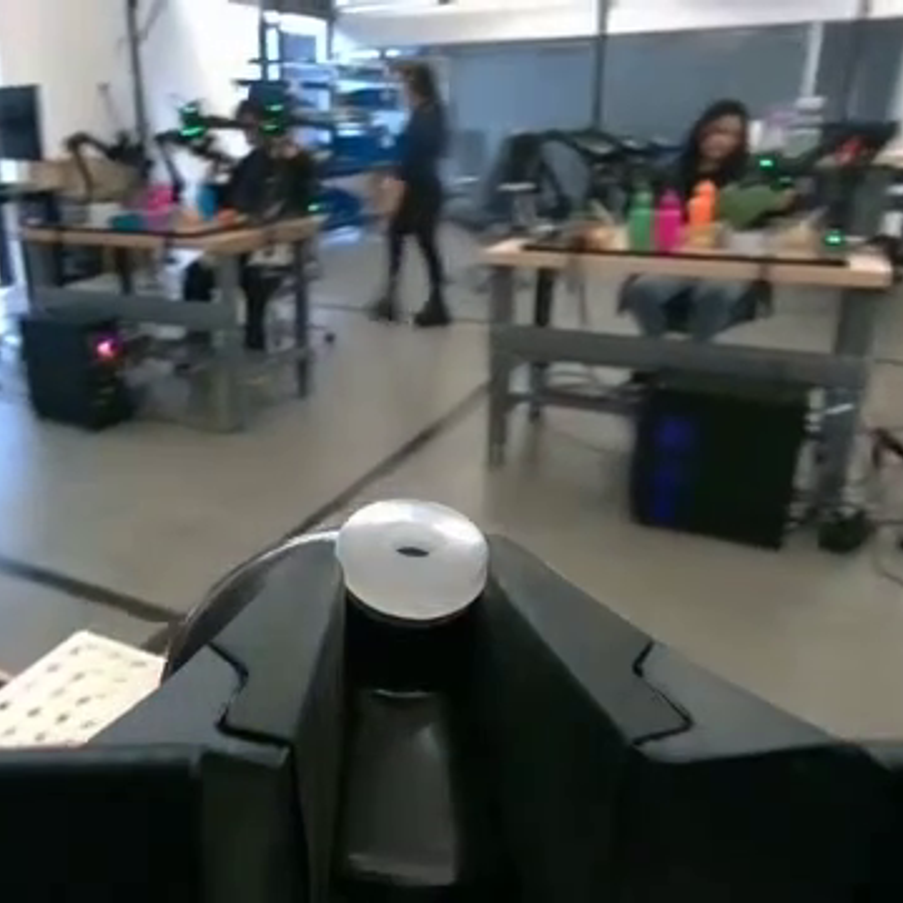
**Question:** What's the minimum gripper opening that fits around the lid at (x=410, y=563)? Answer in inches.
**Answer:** 0.7in

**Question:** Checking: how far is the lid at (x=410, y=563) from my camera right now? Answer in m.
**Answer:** 0.097m

